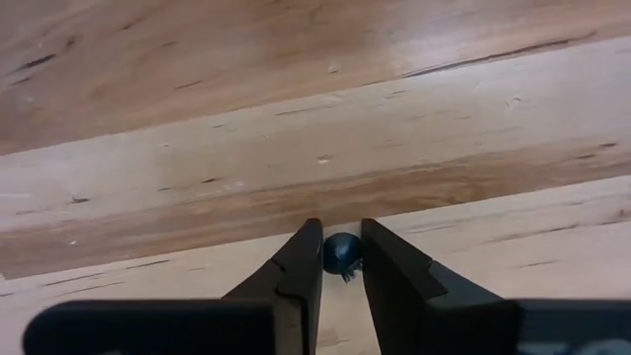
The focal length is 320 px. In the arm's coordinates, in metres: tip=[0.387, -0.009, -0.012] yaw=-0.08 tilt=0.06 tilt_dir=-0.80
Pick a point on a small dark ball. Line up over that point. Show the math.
Small dark ball: pixel (342, 254)
Spot straight below the gripper: (347, 235)
Gap right in the image ≈ -0.002 m
Gap up in the image ≈ -0.004 m
Image right, in the arm's axes = (cos(yaw), sin(yaw)) = (cos(-0.08), sin(-0.08)) = (0.997, -0.080)
Image up, in the arm's axes = (-sin(yaw), cos(yaw)) = (0.080, 0.997)
Move = gap right × image right + gap up × image up = -0.002 × (0.997, -0.080) + (-0.004) × (0.080, 0.997) = (-0.002, -0.004) m
Target = tip + move = (0.387, -0.009) + (-0.002, -0.004) = (0.385, -0.013) m
Length of the move = √((-0.002)² + (-0.004)²) = 0.004 m
Lined up before moving (within 0.02 m)? 0.004 < 0.02, so yes
